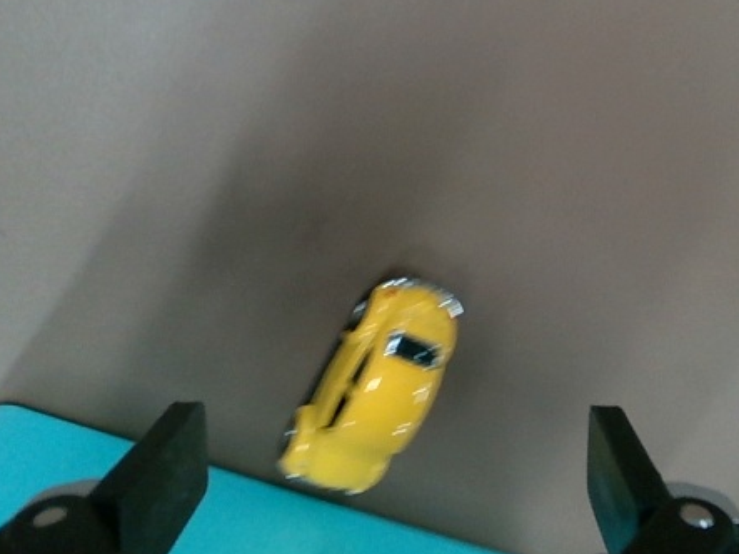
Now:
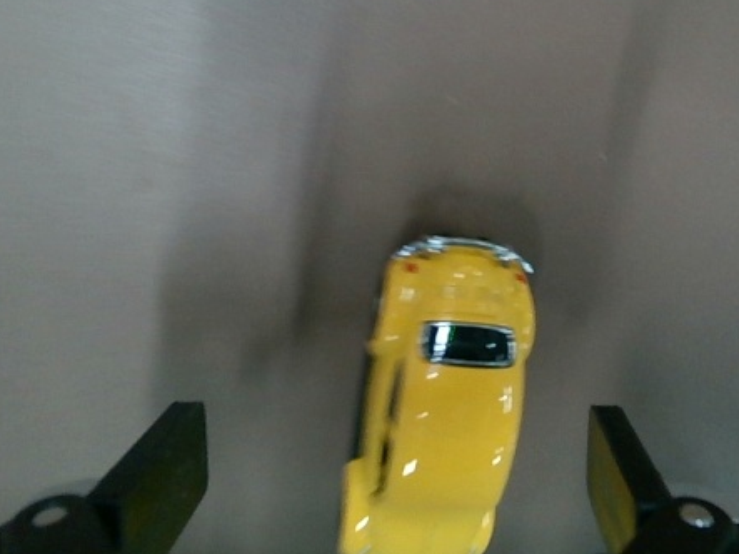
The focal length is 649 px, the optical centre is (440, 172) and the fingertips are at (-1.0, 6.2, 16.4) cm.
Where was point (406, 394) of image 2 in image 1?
[369, 370]
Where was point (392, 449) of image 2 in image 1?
[348, 403]
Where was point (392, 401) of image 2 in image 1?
[358, 372]
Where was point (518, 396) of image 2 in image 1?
[431, 390]
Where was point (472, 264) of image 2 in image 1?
[426, 301]
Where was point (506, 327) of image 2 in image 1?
[437, 345]
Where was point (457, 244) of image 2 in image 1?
[420, 285]
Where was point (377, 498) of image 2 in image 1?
[326, 430]
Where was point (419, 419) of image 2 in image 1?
[369, 390]
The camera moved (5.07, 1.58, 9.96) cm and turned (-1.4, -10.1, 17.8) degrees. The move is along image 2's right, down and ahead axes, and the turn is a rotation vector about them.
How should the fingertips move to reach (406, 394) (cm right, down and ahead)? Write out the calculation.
Match in image 1: (369, 370)
Lens distortion: small
Without the rotation = (369, 370) rotated by (1.4, 10.1, -17.8) degrees = (543, 348)
Shift in x = 543 - 406 = 137 px
Pixels from centre = 543 - 440 = 103 px
Depth = (focal length * move right - pixels from centre * move ahead) / shift = (649 * 5.07 - 103 * 9.96) / 137 = (3290.43 - 1025.88) / 137 = 2264.55 / 137 = 16.5 cm
Right of the camera = (x - centre x) * depth / focal length = (406 - 440) * 16.5 / 649 = -0.9 cm
Down from the camera = (y - centre y) * depth / focal length = (394 - 172) * 16.5 / 649 = 5.6 cm
Offset = (right, down, depth) - fingertips = (-0.9, 5.6, 16.5) - (-1.0, 6.2, 16.4) = (0.1, -0.6, 0.1) cm
Between the fingers? yes
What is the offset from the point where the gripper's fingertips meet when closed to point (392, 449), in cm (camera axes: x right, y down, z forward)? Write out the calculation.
Match in image 1: (348, 403)
Lens distortion: small
Without the rotation = (348, 403) rotated by (1.4, 10.1, -17.8) degrees = (533, 385)
Shift in x = 533 - 392 = 141 px
Pixels from centre = 533 - 440 = 93 px
Depth = (focal length * move right - pixels from centre * move ahead) / shift = (649 * 5.07 - 93 * 9.96) / 141 = (3290.43 - 926.28) / 141 = 2364.15 / 141 = 16.8 cm
Right of the camera = (x - centre x) * depth / focal length = (392 - 440) * 16.8 / 649 = -1.2 cm
Down from the camera = (y - centre y) * depth / focal length = (449 - 172) * 16.8 / 649 = 7.2 cm
Offset = (right, down, depth) - fingertips = (-1.2, 7.2, 16.8) - (-1.0, 6.2, 16.4) = (-0.2, 1.0, 0.4) cm
Between the fingers? yes
